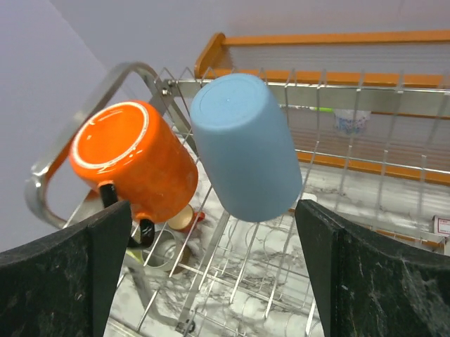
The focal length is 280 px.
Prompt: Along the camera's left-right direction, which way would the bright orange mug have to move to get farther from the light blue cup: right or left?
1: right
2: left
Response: 2

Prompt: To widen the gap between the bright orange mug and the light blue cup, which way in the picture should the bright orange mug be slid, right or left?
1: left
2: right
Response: 1

